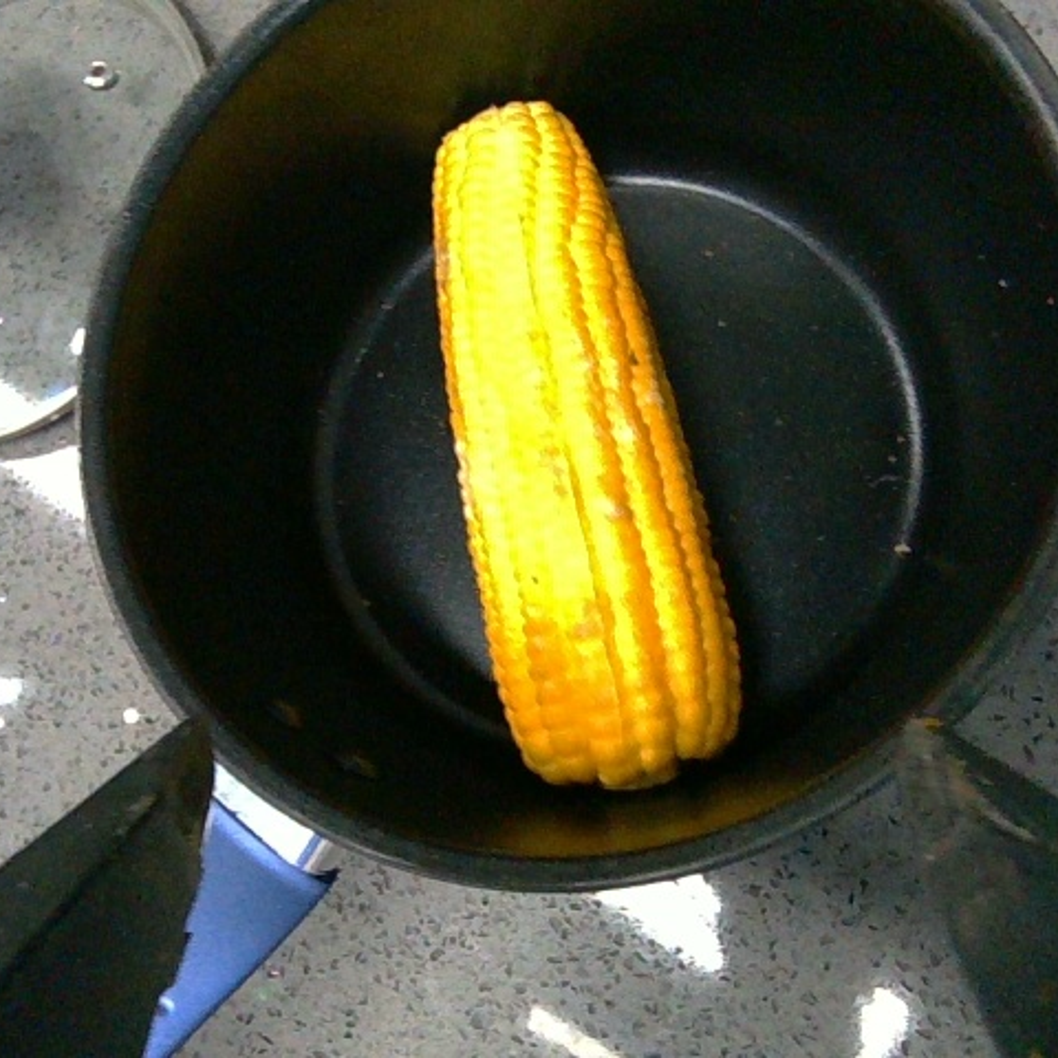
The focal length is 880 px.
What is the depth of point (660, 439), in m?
0.184
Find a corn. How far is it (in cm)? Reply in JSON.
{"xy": [613, 651], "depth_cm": 17.0}
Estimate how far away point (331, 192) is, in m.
0.207
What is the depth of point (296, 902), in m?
0.144
